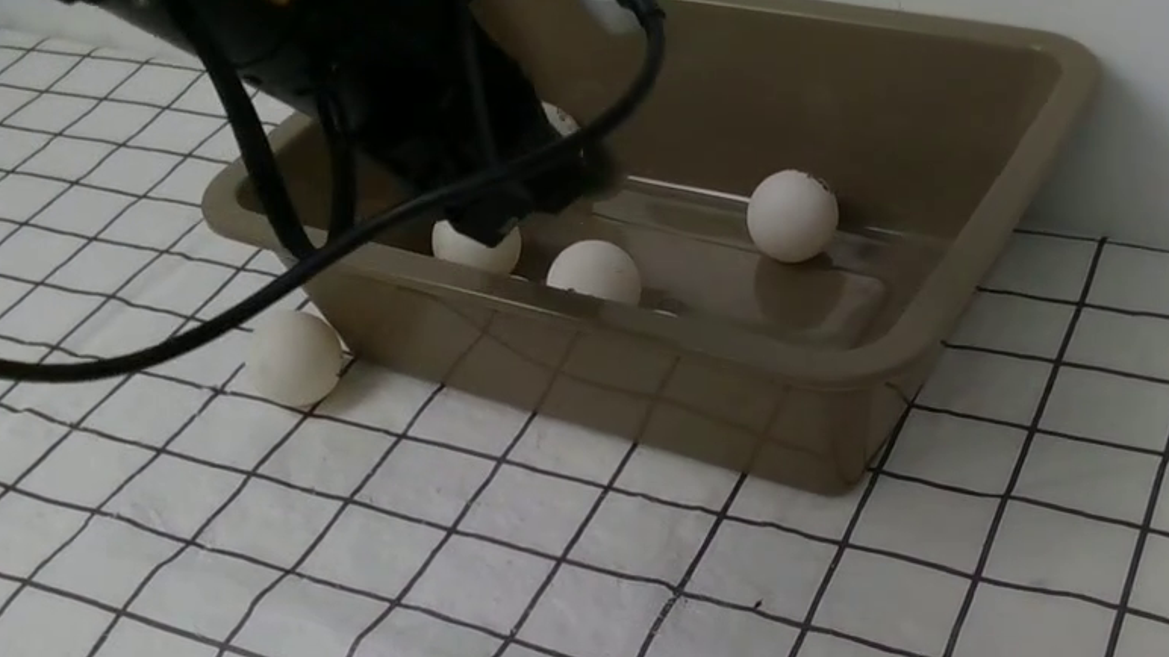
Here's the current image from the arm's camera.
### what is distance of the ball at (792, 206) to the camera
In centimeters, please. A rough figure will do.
61 centimeters

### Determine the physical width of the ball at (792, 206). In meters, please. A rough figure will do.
0.04 meters

